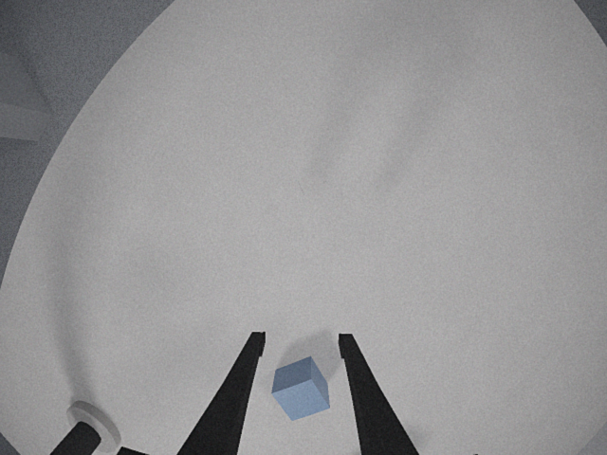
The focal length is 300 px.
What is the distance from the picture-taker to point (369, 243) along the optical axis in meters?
0.247

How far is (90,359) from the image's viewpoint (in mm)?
270

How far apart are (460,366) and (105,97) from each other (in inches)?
18.27

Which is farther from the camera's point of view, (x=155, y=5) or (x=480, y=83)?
(x=155, y=5)

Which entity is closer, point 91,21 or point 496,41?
point 496,41

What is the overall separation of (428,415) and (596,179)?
0.353 meters

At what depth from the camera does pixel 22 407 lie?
0.971 feet

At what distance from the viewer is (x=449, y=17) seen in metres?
0.217

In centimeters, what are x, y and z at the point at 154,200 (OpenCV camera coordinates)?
(-13.6, -2.5, 24.4)

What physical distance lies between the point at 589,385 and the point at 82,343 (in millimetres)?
752

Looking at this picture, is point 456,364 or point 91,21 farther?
point 91,21

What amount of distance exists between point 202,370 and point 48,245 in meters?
0.229

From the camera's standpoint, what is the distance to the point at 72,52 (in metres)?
0.880

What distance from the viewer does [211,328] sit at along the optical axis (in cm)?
25.9

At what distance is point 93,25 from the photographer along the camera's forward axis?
0.864 meters

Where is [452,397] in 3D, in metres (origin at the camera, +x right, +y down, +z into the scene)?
(0.170, 0.194, 0.269)

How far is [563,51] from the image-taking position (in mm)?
214

